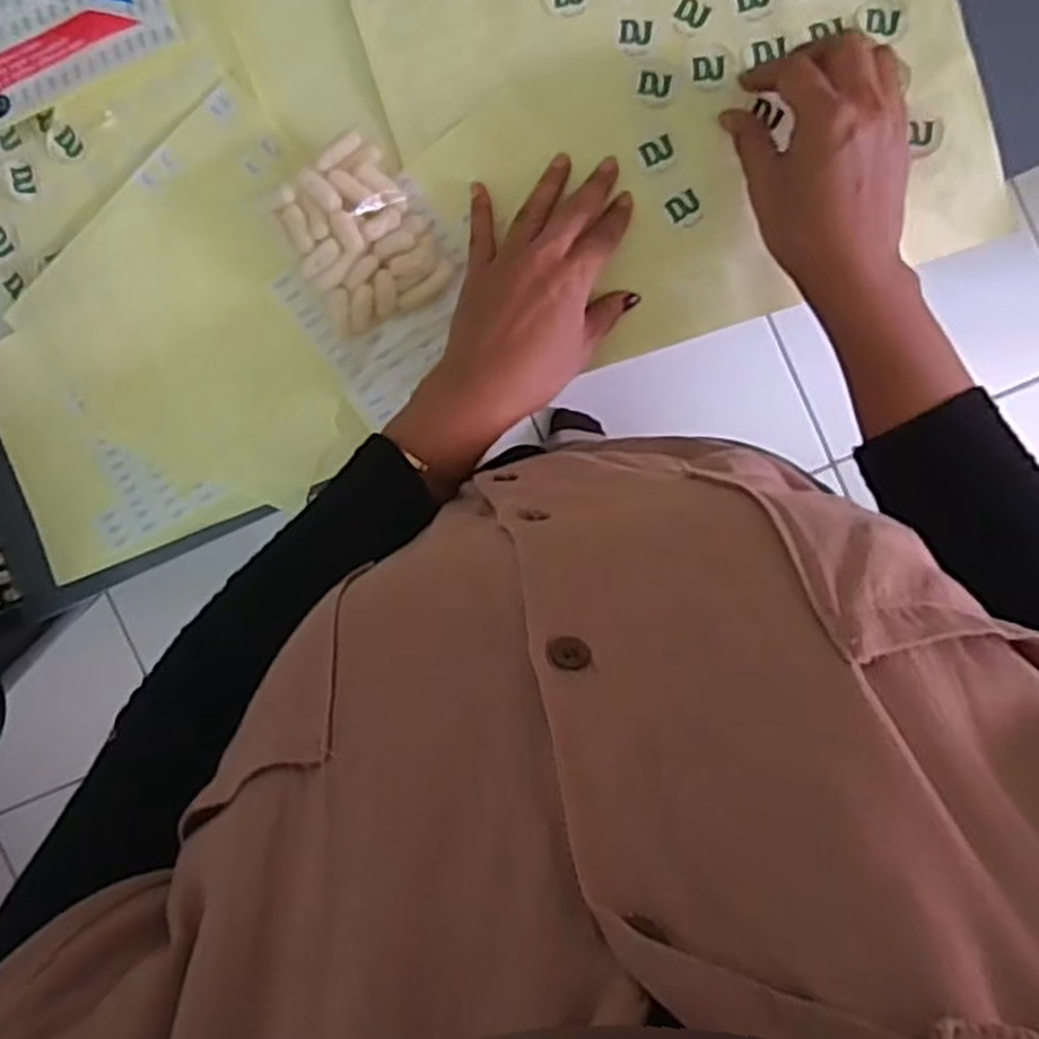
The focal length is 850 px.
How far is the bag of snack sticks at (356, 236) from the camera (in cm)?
50.9
